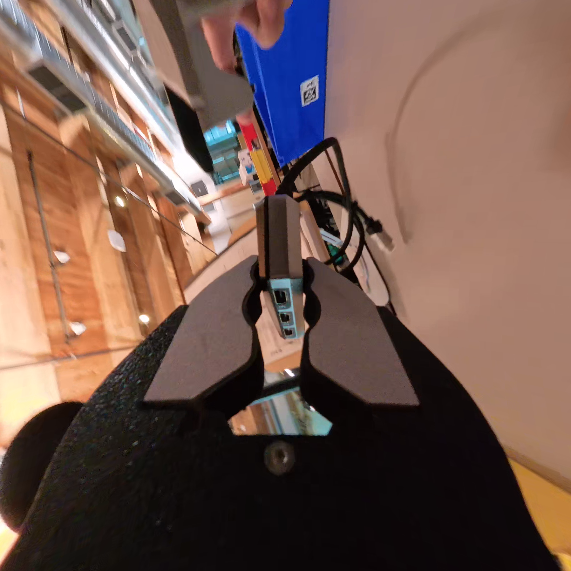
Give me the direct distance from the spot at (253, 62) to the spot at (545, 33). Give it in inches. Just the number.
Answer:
22.2
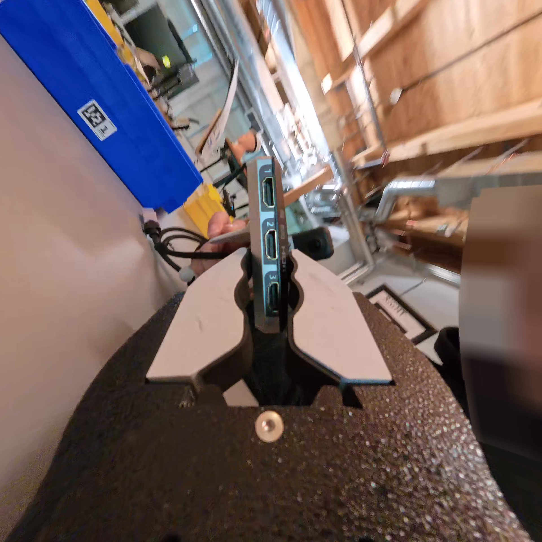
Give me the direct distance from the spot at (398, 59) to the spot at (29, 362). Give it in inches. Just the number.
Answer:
157.2
